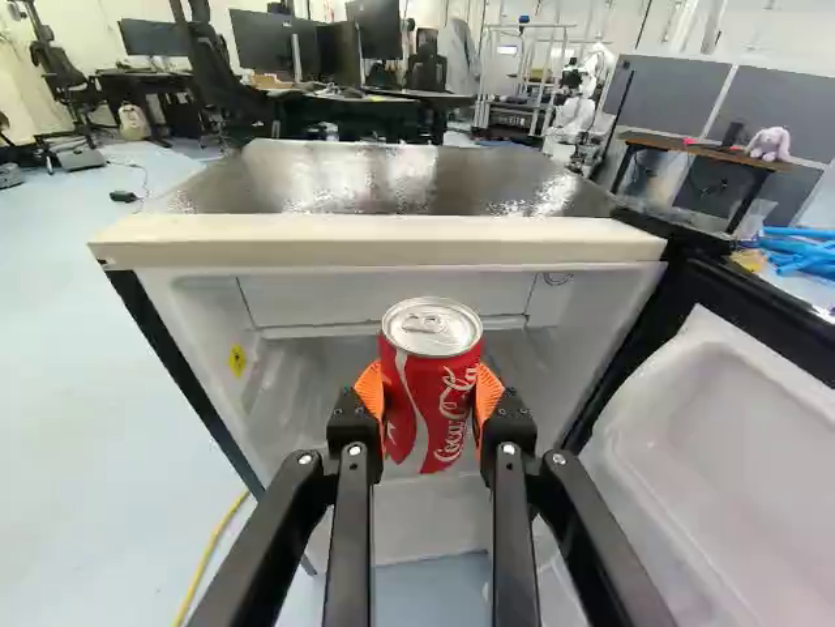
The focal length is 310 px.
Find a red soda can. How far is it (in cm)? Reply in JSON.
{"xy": [431, 338], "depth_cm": 16.5}
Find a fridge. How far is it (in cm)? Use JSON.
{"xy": [656, 362], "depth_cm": 24.8}
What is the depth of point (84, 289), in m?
1.46
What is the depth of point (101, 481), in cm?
79.6
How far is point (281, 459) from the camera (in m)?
0.45
